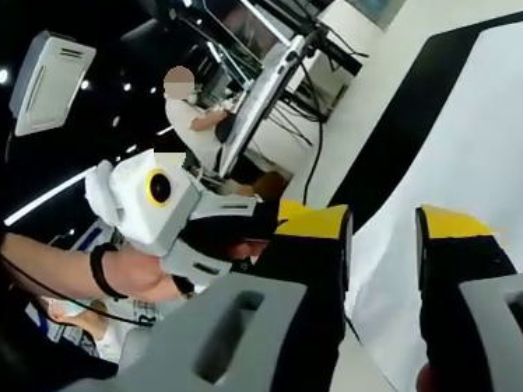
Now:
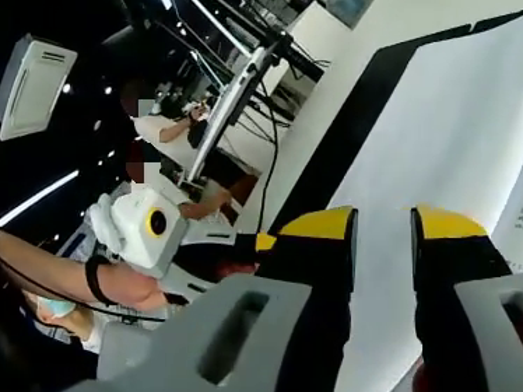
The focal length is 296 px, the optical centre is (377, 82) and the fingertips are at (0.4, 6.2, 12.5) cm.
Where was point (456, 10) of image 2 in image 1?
out of view
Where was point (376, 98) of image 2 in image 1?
[438, 85]
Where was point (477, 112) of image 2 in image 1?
out of view
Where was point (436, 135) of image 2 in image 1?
out of view
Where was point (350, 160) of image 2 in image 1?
[414, 151]
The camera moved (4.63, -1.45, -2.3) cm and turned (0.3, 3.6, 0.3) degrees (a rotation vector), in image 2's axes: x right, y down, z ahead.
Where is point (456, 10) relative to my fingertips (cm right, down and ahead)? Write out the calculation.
Same point in image 1: out of view, so can't triangulate
Estimated depth ≈ 32.1 cm
Right of the camera ≈ 8.9 cm
Down from the camera ≈ -8.1 cm
From the fingertips = (right, down, depth) - fingertips = (8.9, -8.1, 32.1) - (0.4, 6.2, 12.5) = (8.5, -14.3, 19.6) cm
Is that point where the fingertips would close? no
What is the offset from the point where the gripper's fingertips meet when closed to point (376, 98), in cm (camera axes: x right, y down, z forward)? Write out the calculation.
Same point in image 1: (438, 85)
Lens distortion: small
With the camera's turn undone = (438, 85) rotated by (-0.3, -3.6, -0.3) degrees = (419, 86)
Parallax in x = 419 - 376 = 43 px
Pixels from centre = 419 - 377 = 42 px
Depth = (focal length * move right - pixels from centre * move ahead) / parallax = (296 * 4.63 - 42 * (-2.3)) / 43 = (1370.48 - (-96.6)) / 43 = 1467.08 / 43 = 34.1 cm
Right of the camera = (x - centre x) * depth / focal length = (376 - 377) * 34.1 / 296 = -0.1 cm
Down from the camera = (y - centre y) * depth / focal length = (98 - 82) * 34.1 / 296 = 1.8 cm
From the fingertips = (right, down, depth) - fingertips = (-0.1, 1.8, 34.1) - (0.4, 6.2, 12.5) = (-0.5, -4.4, 21.6) cm
Is that point where the fingertips would close? no
